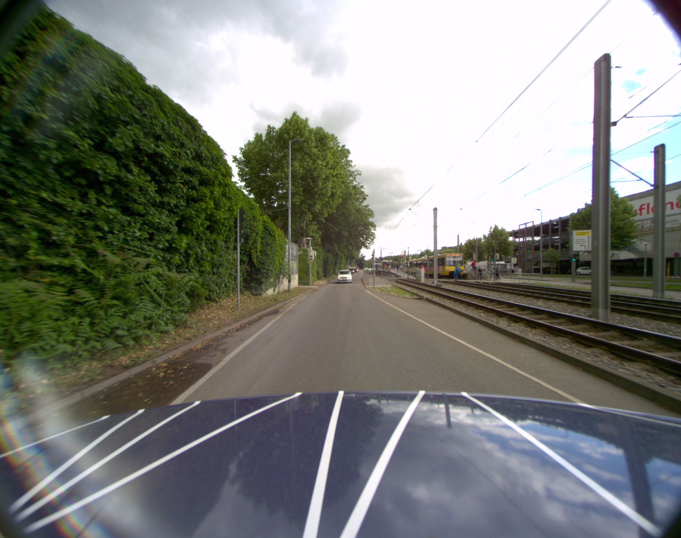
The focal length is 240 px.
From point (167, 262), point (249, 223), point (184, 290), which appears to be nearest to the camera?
point (167, 262)

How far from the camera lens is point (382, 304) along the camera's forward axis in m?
10.8

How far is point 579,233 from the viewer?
27202 mm

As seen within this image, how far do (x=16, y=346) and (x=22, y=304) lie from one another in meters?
0.53

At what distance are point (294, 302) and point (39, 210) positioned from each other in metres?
9.69

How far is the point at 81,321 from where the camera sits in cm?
359

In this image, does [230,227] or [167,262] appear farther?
[230,227]

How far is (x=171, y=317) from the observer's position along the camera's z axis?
4987 mm

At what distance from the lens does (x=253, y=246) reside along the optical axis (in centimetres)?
1094

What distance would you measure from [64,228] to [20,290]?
0.97m

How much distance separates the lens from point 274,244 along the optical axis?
12474mm

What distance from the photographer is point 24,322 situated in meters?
3.16

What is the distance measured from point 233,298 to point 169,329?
5.11 metres

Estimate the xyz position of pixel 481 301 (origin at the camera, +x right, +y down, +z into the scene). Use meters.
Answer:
(6.54, 1.38, 11.17)

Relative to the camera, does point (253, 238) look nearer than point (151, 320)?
No

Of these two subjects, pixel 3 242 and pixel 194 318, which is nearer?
pixel 3 242

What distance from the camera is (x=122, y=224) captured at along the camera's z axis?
4.34 metres

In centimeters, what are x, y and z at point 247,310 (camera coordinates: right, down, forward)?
(-348, 144, 884)

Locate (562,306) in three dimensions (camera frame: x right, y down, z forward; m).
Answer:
(8.81, 1.39, 9.52)

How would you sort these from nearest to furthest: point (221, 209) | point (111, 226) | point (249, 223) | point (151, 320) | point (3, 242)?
point (3, 242)
point (111, 226)
point (151, 320)
point (221, 209)
point (249, 223)

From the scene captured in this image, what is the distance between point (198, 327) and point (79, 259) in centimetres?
298

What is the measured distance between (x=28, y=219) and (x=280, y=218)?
68.9ft

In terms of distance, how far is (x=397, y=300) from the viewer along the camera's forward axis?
1210 centimetres
